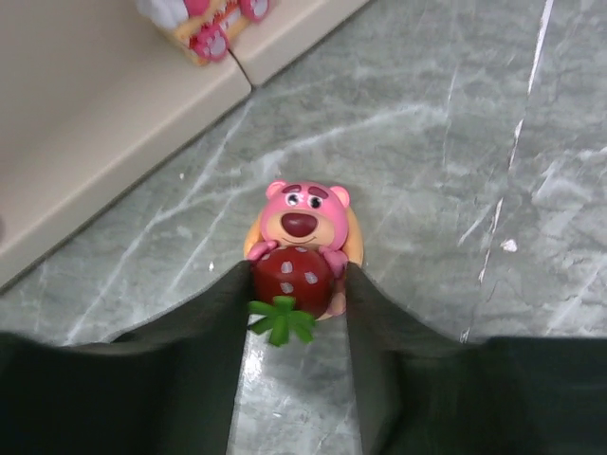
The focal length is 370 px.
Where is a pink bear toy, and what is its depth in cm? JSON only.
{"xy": [304, 212], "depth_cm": 14.5}
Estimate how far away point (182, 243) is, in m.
0.19
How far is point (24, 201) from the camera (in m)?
0.17
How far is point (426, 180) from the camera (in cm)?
18.0
